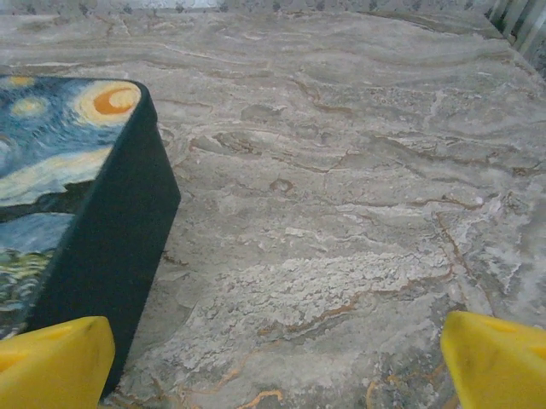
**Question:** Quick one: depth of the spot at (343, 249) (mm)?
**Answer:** Approximately 187mm.

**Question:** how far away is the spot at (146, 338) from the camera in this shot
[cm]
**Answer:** Approximately 15.8cm.

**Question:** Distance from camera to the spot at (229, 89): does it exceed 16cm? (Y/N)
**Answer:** Y.

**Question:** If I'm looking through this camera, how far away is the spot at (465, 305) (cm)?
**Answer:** Approximately 16.6cm.

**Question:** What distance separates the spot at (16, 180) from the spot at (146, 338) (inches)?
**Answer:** Approximately 3.5in.

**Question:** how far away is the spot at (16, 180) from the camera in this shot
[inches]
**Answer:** Approximately 4.7in.

